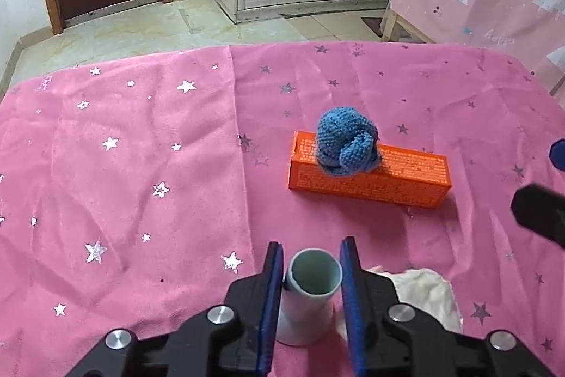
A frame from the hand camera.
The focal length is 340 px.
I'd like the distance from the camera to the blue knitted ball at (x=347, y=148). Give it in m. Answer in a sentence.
In this image, the depth of the blue knitted ball at (x=347, y=148) is roughly 0.151 metres.
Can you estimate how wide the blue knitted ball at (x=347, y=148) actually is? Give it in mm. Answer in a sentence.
Edge to edge, the blue knitted ball at (x=347, y=148) spans 29 millimetres.
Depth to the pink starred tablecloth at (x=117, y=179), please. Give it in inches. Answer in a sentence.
The pink starred tablecloth at (x=117, y=179) is at a depth of 6.9 inches.
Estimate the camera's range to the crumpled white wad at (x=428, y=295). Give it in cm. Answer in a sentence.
The estimated depth of the crumpled white wad at (x=428, y=295) from the camera is 12.6 centimetres.
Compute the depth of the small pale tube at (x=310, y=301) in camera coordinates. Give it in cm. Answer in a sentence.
The z-distance from the camera to the small pale tube at (x=310, y=301) is 10.8 centimetres.
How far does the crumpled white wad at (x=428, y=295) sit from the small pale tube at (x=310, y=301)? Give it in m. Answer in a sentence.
distance from the small pale tube at (x=310, y=301) to the crumpled white wad at (x=428, y=295) is roughly 0.053 metres
